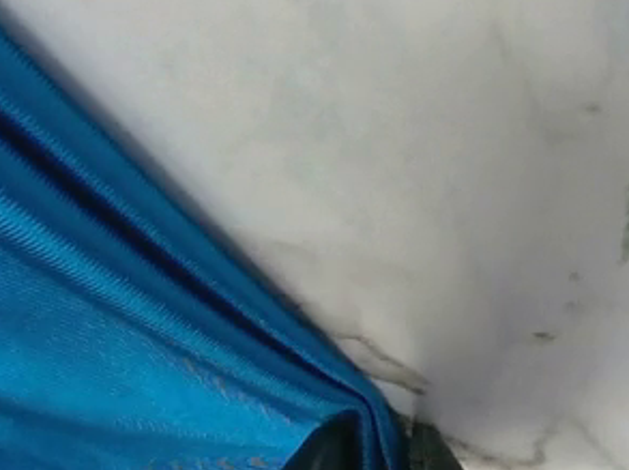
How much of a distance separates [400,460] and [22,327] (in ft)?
0.224

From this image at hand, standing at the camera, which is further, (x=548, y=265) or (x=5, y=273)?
(x=5, y=273)

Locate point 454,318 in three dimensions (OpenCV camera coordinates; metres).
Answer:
(0.020, 0.012, 0.120)

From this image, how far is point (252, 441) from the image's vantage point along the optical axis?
155 millimetres

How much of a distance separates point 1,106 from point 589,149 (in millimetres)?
71

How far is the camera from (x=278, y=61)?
9.8cm

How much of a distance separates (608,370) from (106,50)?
0.262 ft

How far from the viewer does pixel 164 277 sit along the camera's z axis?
0.419 ft

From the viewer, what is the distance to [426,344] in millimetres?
126

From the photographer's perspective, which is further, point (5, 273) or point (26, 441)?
point (26, 441)

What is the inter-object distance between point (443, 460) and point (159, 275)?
50 millimetres

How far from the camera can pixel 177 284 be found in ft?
0.420

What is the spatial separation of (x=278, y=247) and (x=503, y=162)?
36 mm

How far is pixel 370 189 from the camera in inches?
4.23

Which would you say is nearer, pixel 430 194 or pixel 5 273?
pixel 430 194

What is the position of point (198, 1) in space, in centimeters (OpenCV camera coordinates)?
(-1.2, -2.5, 9.5)

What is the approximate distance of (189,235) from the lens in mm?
120

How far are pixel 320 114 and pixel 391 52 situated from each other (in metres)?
0.013

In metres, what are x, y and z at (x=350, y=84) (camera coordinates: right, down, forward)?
(0.004, -0.017, 0.097)

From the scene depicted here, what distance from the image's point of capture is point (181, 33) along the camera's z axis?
0.323 feet

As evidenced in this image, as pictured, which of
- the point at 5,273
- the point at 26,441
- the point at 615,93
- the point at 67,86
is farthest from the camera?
the point at 26,441

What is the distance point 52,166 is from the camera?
0.381 ft

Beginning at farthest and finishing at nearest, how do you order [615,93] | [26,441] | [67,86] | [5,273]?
[26,441] → [5,273] → [67,86] → [615,93]
